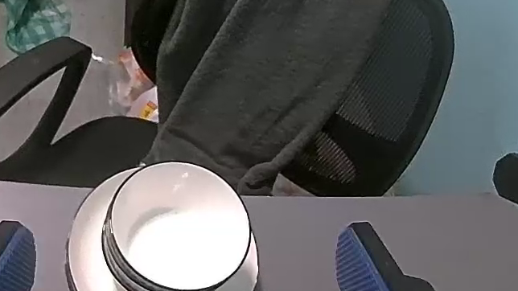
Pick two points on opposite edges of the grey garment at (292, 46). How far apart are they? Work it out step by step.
Actual size ≈ 24.7 cm
Edges: (176, 6), (359, 69)
Size in pixels = sqrt((359 - 176)^2 + (69 - 6)^2) = 194 px
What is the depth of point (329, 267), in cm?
48.1
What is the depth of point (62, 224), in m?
0.440
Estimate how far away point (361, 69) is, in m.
0.608
